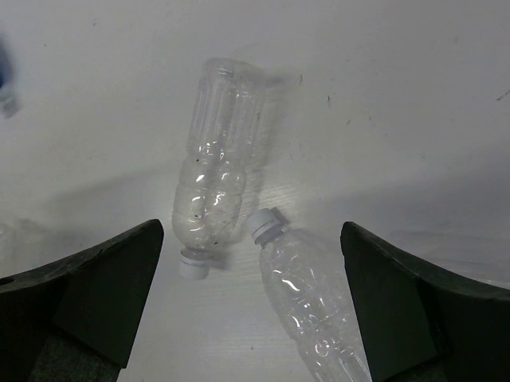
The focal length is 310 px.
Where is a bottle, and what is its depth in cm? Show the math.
Position in the image: (231, 95)
Opposite edges: (192, 278), (238, 61)
Size in pixels = √((238 - 192)² + (278 - 61)²) = 222 px
Physical size ≈ 22.1 cm
Distance = focal length × physical size / size in pixels = 310 × 22.1 / 222 = 30.9 cm
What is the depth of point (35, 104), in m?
0.406
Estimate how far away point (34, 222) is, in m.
0.406
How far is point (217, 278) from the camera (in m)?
0.337
